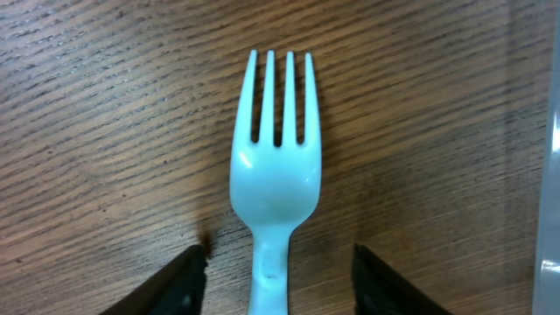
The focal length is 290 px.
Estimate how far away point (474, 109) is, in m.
0.086
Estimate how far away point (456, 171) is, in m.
0.095
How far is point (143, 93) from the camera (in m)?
0.078
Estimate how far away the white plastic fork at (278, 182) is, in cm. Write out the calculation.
Physical size ≈ 2.5 cm
Opposite edges: (230, 182), (319, 182)
Size in pixels = 319 - 230 = 89 px
Depth = focal length × physical size / size in pixels = 290 × 2.5 / 89 = 8.1 cm
